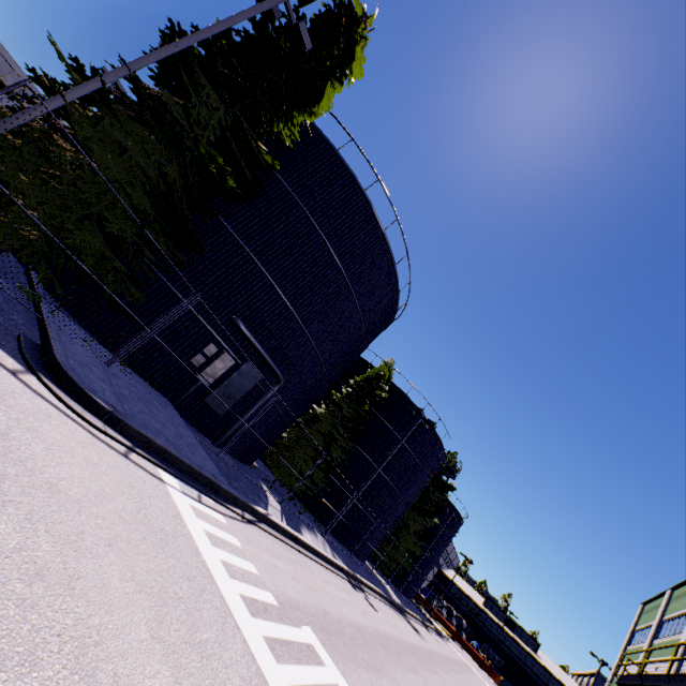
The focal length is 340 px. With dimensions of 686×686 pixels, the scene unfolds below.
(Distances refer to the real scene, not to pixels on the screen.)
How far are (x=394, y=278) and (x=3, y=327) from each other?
15650 mm

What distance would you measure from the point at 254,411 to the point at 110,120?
34.8 ft

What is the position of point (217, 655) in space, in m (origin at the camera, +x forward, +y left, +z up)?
(3.67, 1.35, -3.34)

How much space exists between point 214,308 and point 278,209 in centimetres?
483

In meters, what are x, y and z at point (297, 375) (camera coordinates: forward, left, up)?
(16.34, 2.17, -1.56)

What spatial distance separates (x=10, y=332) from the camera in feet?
20.2

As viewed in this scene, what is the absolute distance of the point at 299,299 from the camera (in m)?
14.9

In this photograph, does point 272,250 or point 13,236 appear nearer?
point 13,236

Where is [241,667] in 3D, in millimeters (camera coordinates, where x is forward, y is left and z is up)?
(3857, 1139, -3646)

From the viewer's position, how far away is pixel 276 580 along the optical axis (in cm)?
725

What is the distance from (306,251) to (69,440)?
1145 centimetres

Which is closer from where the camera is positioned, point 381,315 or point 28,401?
point 28,401

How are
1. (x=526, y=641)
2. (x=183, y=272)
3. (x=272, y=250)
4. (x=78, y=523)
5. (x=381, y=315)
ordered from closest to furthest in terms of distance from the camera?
1. (x=78, y=523)
2. (x=183, y=272)
3. (x=272, y=250)
4. (x=381, y=315)
5. (x=526, y=641)

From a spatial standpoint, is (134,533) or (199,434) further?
(199,434)

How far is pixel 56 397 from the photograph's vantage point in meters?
5.54

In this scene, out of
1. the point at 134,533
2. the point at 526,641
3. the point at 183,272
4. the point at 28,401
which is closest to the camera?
the point at 134,533

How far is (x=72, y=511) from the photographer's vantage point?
142 inches

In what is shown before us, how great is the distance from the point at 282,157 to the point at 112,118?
731 centimetres

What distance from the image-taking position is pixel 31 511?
124 inches

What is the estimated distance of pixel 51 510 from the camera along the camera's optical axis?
337 centimetres

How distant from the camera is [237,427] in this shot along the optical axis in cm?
1434

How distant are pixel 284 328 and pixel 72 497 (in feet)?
37.0

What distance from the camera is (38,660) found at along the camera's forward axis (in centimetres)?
217
